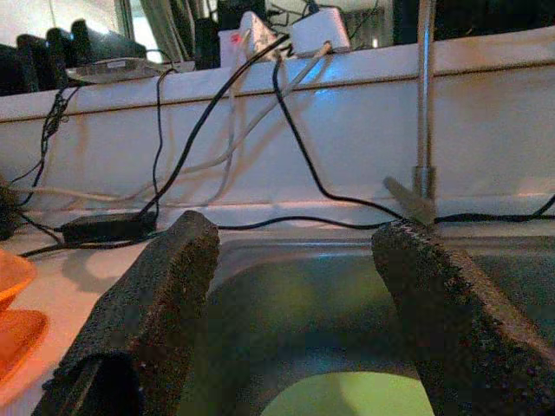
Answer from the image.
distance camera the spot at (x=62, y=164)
Around 59.0 cm.

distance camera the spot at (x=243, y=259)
Around 43.2 cm.

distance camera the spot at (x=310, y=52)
Around 43.8 cm.

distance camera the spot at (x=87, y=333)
Around 6.1 cm.

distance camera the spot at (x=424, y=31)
Around 38.3 cm.

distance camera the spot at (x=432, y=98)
Around 40.2 cm.

